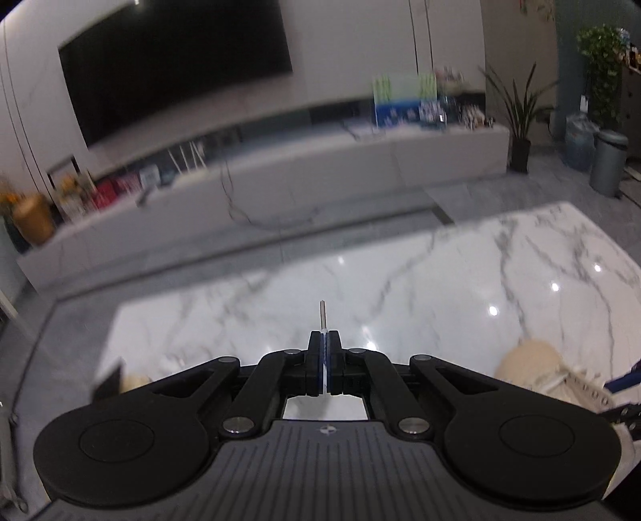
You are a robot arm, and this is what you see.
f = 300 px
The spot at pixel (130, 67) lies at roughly 1.0m from the camera.
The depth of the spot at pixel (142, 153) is 1.4m.
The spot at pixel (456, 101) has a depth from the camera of 1.4m.
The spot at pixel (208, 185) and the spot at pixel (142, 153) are 0.5m apart.
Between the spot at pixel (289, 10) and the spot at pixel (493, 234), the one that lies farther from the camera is the spot at pixel (289, 10).
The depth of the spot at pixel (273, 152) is 1.5m.
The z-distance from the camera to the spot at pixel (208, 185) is 1.4m.
